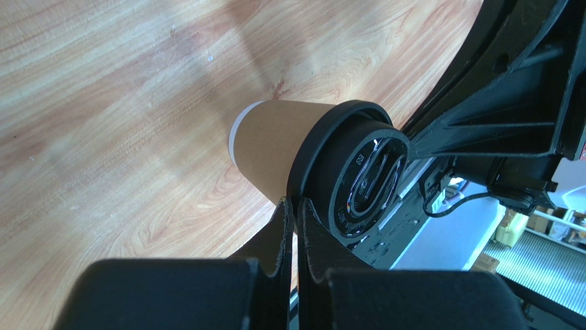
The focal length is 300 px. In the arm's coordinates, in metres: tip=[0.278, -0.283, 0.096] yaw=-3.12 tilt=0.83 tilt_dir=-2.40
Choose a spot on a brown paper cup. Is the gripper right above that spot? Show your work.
Brown paper cup: at (273, 124)
Spot straight below the gripper: (264, 187)
Gap right in the picture ≈ 0.017 m
Gap up in the picture ≈ 0.032 m
Picture right, in the arm's axes = (cos(yaw), sin(yaw)) = (cos(-3.12), sin(-3.12)) = (-1.000, -0.022)
Picture up, in the arm's axes = (-sin(yaw), cos(yaw)) = (0.022, -1.000)
Move = gap right × picture right + gap up × picture up = 0.017 × (-1.000, -0.022) + 0.032 × (0.022, -1.000) = (-0.016, -0.032) m
Target = tip + move = (0.278, -0.283) + (-0.016, -0.032) = (0.262, -0.315) m
Length of the move = √((-0.016)² + (-0.032)²) = 0.036 m
Lined up (within 0.02 m)? 0.036 ≥ 0.02, so no
